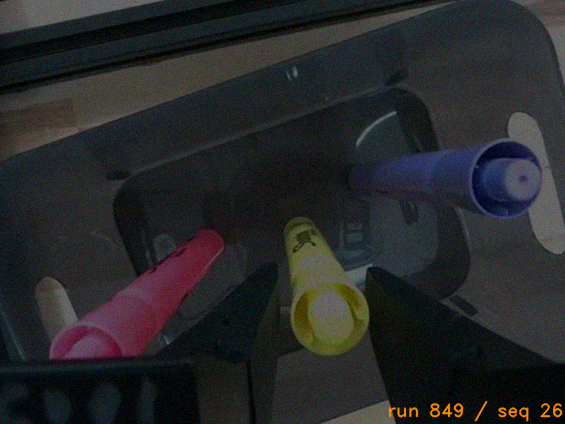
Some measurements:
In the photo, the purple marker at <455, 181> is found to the right of the gripper.
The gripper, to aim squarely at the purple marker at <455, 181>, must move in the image up.
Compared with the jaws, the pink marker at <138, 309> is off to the left.
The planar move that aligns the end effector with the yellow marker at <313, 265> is 0.5 centimetres to the left and 0.8 centimetres up.
